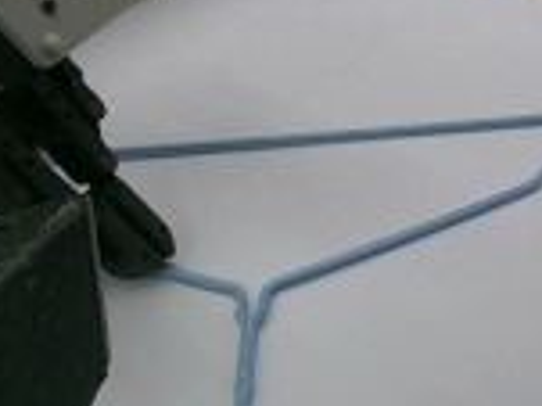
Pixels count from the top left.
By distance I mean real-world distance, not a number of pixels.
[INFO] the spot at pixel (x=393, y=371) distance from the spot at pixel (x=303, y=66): 21.7 centimeters
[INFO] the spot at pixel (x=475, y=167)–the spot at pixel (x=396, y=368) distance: 11.7 centimeters
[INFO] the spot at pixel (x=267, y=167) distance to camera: 38.0 centimeters
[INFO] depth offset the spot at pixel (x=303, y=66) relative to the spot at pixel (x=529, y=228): 12.6 centimeters
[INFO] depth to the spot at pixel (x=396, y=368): 27.9 centimeters
